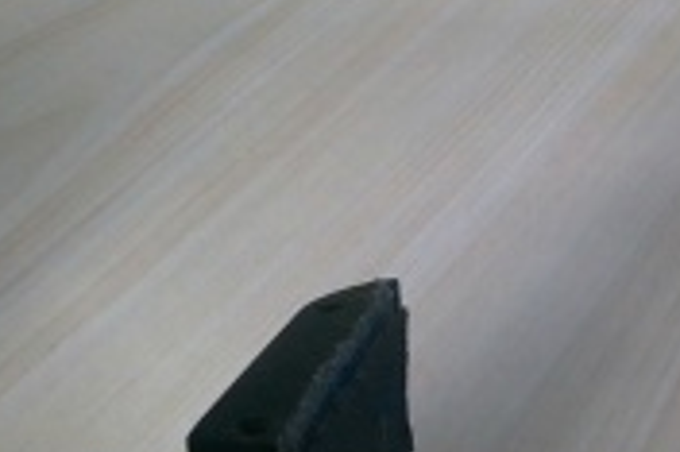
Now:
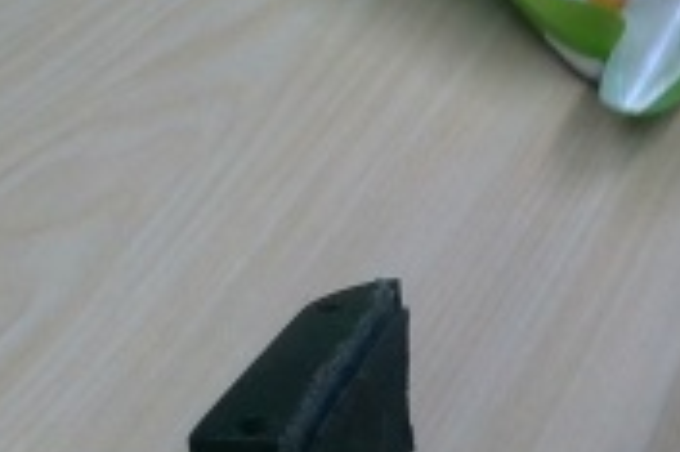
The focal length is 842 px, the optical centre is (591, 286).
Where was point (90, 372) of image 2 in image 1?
[357, 2]
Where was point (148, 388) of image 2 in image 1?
[397, 13]
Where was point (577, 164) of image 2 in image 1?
out of view
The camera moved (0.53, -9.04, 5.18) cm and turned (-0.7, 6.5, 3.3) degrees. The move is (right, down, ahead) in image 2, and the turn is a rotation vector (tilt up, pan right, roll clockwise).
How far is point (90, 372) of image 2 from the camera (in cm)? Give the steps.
Match in image 1: (357, 2)
Lens distortion: small
Corrected for the turn = (357, 2) rotated by (0.7, -6.5, -3.3) degrees = (232, -4)
Shift in y = -4 − 372 = -376 px
Pixels from centre = -4 − 286 = -290 px
Depth = (focal length × move down − pixels from centre × move ahead) / shift = (842 × (-9.04) − (-290) × 5.18) / (-376) = (-7611.68 − (-1502.2)) / (-376) = -6109.48 / (-376) = 16.2 cm
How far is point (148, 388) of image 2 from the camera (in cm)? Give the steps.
Match in image 1: (397, 13)
Lens distortion: small
Corrected for the turn = (397, 13) rotated by (0.7, -6.5, -3.3) degrees = (276, 7)
Shift in y = 7 − 388 = -381 px
Pixels from centre = 7 − 286 = -279 px
Depth = (focal length × move down − pixels from centre × move ahead) / shift = (842 × (-9.04) − (-279) × 5.18) / (-381) = (-7611.68 − (-1445.22)) / (-381) = -6166.46 / (-381) = 16.2 cm
